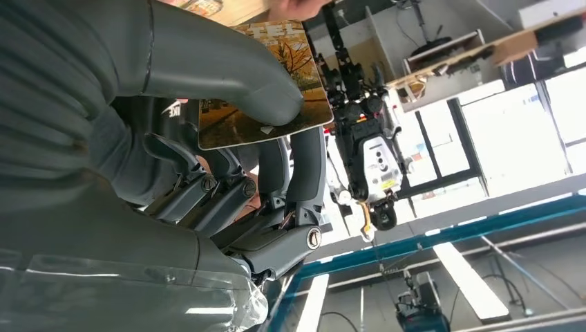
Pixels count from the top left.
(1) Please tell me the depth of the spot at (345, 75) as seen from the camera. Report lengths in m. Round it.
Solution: 2.1m
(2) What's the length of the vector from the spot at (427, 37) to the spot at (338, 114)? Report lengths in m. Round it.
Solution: 1.3m
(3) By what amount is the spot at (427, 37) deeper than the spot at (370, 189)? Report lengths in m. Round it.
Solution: 0.7m
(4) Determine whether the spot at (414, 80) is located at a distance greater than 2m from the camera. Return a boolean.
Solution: true
